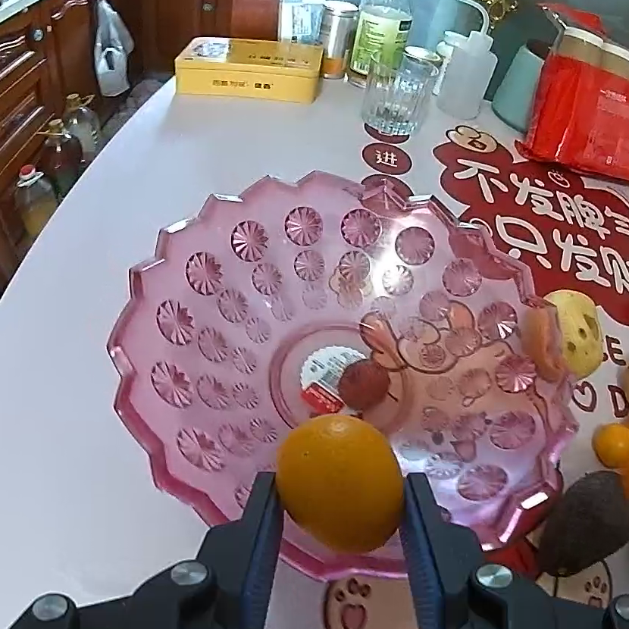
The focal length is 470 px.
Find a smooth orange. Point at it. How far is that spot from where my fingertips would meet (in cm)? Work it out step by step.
Where the fingertips would meet: at (333, 492), depth ≈ 13.1 cm
Smooth orange: at (341, 485), depth ≈ 10.5 cm
Ahead = object depth − fingertip depth = 10.5 − 13.1 = -2.6 cm
Right of the fingertips ≈ 0.2 cm
Down from the fingertips ≈ -0.8 cm
Straight-line distance = √(ahead² + right² + down²) = √((-2.6)² + 0.2² + (-0.8)²) = 2.7 cm
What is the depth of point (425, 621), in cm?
7.9
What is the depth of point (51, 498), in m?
0.243
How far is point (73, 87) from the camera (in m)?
1.235
